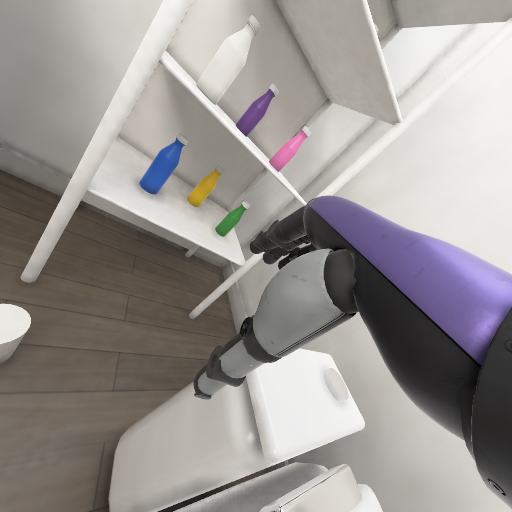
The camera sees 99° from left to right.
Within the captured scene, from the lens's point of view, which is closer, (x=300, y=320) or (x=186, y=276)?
(x=300, y=320)

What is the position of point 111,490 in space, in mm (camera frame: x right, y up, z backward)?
(-324, -526, -483)

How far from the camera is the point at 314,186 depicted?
50.13 inches

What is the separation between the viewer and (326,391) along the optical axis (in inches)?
18.77

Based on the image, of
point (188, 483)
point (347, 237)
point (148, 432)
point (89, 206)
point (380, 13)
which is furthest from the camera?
point (89, 206)

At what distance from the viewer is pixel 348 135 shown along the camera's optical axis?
1.174m

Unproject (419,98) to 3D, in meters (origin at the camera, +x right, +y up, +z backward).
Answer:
(0.776, 0.748, -1.022)

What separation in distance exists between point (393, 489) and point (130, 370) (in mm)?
854

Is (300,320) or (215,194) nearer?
(300,320)

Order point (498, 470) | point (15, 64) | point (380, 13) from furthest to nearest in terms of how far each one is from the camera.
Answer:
1. point (380, 13)
2. point (15, 64)
3. point (498, 470)

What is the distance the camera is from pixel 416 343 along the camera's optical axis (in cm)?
7.8

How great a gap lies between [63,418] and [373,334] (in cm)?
78.6

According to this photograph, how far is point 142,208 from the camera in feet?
2.153

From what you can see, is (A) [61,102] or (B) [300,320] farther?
(A) [61,102]

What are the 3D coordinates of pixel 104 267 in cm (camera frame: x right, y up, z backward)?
(-62.8, -4.8, -89.3)

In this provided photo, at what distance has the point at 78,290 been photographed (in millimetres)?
761

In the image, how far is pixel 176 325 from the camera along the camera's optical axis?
0.961 metres

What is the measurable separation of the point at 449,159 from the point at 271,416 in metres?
1.076

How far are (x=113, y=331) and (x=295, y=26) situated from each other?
1.226 metres

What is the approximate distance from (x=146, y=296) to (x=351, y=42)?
110.9cm

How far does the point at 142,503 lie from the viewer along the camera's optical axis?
0.422 meters

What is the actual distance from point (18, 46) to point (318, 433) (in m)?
1.325

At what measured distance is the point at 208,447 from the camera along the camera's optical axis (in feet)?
1.154
